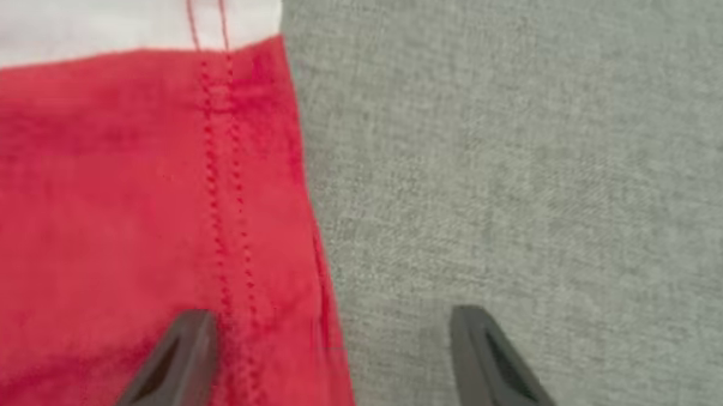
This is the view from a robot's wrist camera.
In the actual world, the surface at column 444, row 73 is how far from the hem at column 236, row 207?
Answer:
5.9cm
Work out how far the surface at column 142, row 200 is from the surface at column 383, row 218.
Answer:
4.6cm
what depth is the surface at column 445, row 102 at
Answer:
13.5cm
